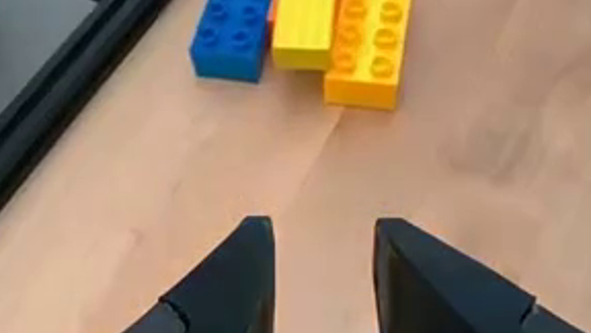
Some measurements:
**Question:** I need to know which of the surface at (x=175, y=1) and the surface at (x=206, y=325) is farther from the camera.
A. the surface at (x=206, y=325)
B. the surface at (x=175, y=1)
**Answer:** B. the surface at (x=175, y=1)

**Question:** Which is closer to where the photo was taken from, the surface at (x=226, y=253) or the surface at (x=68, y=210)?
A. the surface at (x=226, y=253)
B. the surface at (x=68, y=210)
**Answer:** A. the surface at (x=226, y=253)

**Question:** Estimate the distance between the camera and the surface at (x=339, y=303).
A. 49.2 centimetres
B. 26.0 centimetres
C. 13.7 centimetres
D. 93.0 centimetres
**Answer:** B. 26.0 centimetres

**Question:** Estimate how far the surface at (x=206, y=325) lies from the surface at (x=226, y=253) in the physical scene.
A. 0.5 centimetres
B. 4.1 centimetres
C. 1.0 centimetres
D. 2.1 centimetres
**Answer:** D. 2.1 centimetres

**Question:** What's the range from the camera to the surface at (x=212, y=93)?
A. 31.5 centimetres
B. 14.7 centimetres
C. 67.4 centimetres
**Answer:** A. 31.5 centimetres

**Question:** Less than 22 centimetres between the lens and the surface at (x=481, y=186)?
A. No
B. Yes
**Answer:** A. No

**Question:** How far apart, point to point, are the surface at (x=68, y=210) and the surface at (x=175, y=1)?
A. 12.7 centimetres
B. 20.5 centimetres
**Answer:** A. 12.7 centimetres

